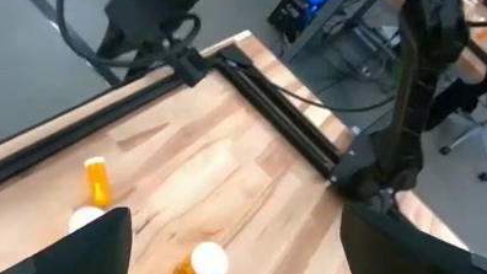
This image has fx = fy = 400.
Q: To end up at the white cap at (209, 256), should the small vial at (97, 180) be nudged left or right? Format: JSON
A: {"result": "right"}
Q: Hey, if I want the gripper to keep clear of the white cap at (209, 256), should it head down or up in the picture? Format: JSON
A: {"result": "up"}
